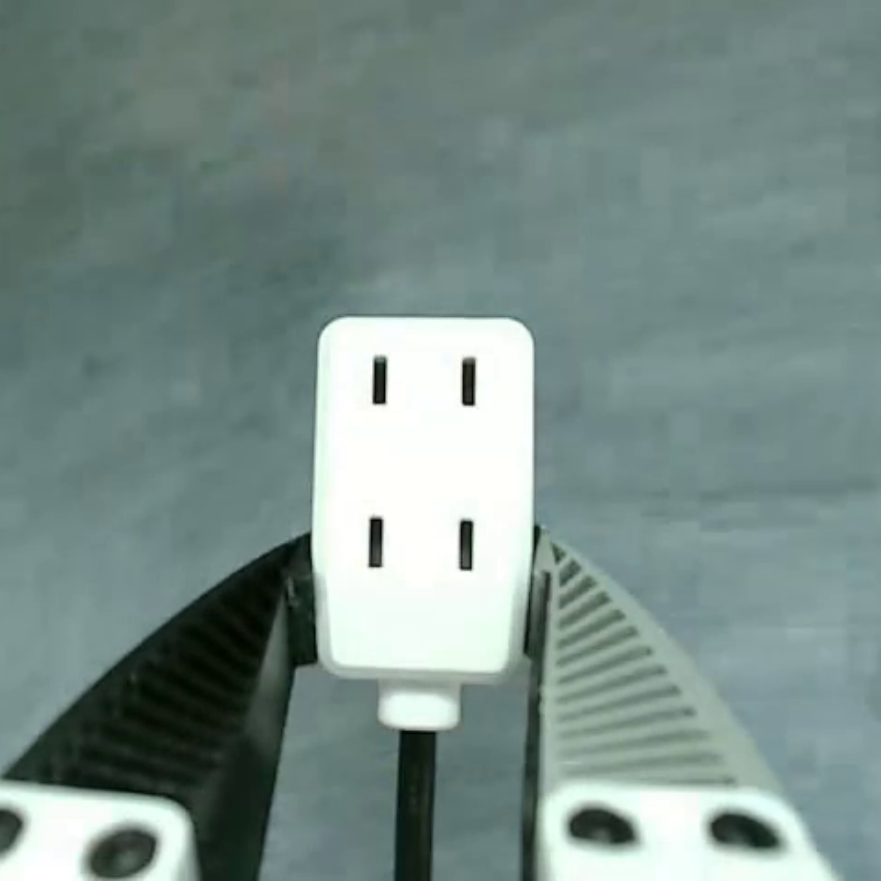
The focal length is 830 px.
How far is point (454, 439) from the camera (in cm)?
11.6
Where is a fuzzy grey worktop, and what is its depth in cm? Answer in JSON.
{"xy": [746, 221], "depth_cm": 15.9}
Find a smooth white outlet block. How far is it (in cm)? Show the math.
Location: (424, 478)
Opposite edges: (423, 318), (423, 681)
Size in pixels = 681 − 318 = 363 px
True size ≈ 5.2 cm
Depth = focal length × true size / size in pixels = 830 × 5.2 / 363 = 11.9 cm
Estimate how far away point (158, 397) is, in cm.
20.1
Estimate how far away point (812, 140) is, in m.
0.154
